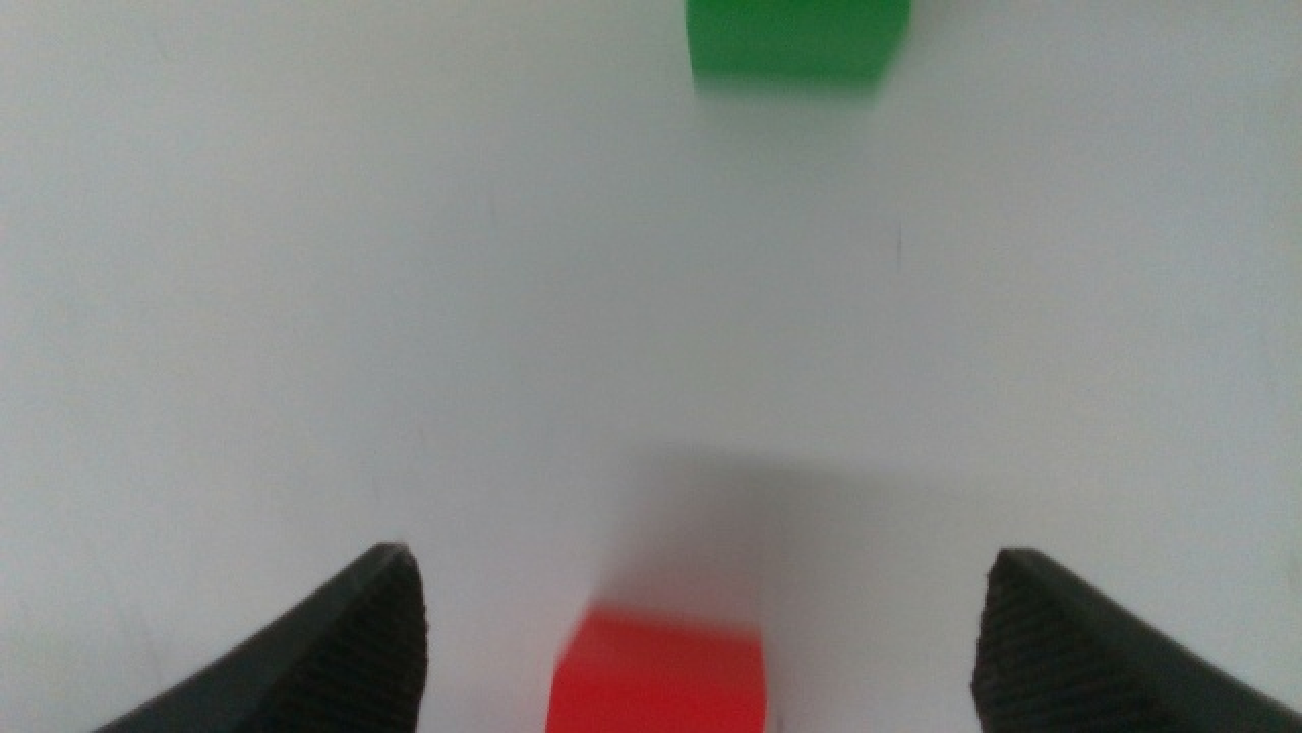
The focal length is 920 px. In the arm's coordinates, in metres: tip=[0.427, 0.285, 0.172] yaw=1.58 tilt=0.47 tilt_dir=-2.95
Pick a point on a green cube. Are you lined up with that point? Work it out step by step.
Green cube: at (796, 41)
Where the gripper would land: (719, 545)
Offset right in the image ≈ 0.021 m
Offset up in the image ≈ 0.124 m
Image right, in the arm's axes = (cos(yaw), sin(yaw)) = (cos(1.58), sin(1.58)) = (-0.009, 1.000)
Image up, in the arm's axes = (-sin(yaw), cos(yaw)) = (-1.000, -0.009)
Move = offset right · image right + offset up · image up = 0.021 · (-0.009, 1.000) + 0.124 · (-1.000, -0.009) = (-0.124, 0.020) m
Target = tip + move = (0.427, 0.285) + (-0.124, 0.020) = (0.303, 0.305) m
Distance to move = √((-0.124)² + 0.020²) = 0.126 m
Lined up (within 0.02 m)? 0.126 ≥ 0.02, so no
